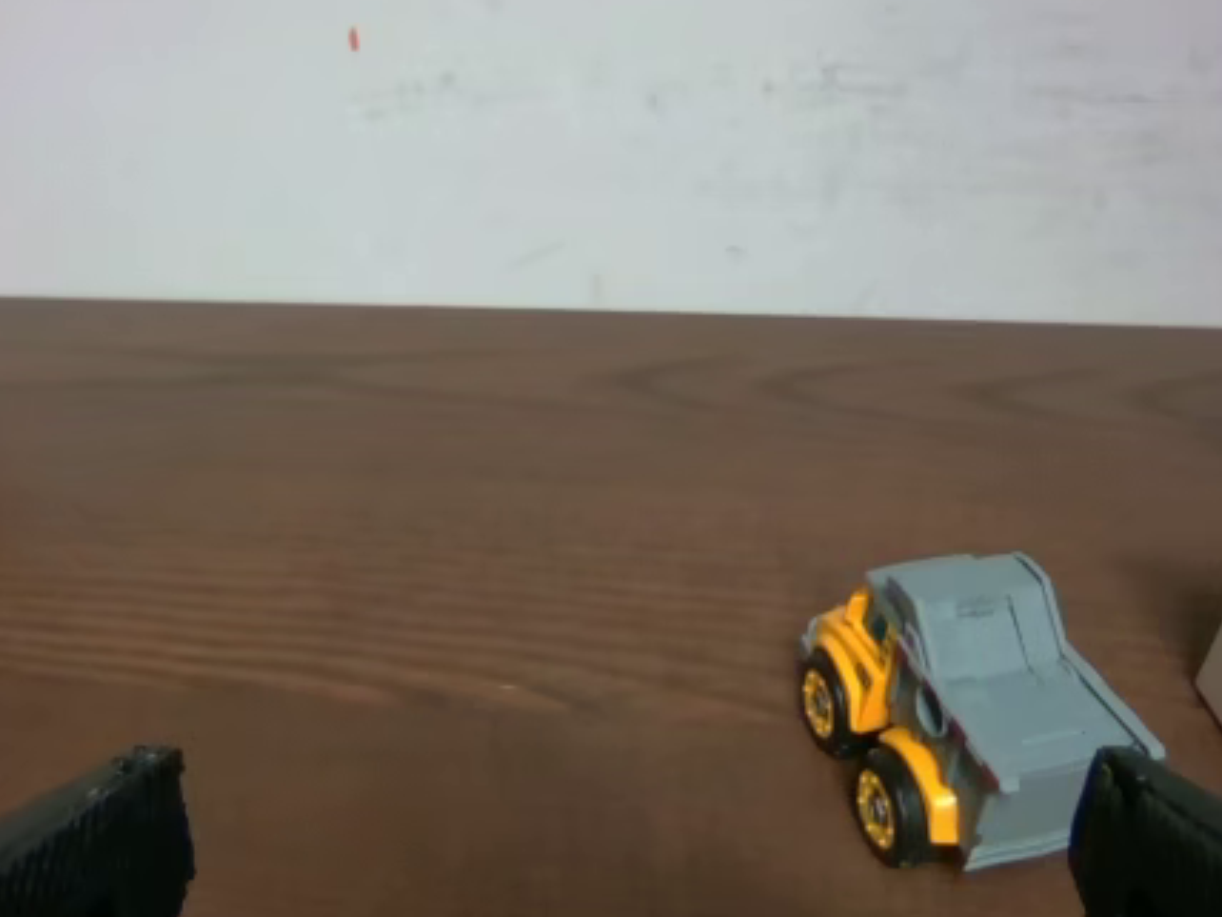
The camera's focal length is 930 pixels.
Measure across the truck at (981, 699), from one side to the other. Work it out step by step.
Physical span: about 7.6 cm
Opposite edges: (852, 786), (1066, 643)
Span in pixels = sqrt((1066 - 852)^2 + (786 - 643)^2) = 257 px
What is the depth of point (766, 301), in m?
0.61
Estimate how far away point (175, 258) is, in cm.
63.4
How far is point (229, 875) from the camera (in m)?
0.27
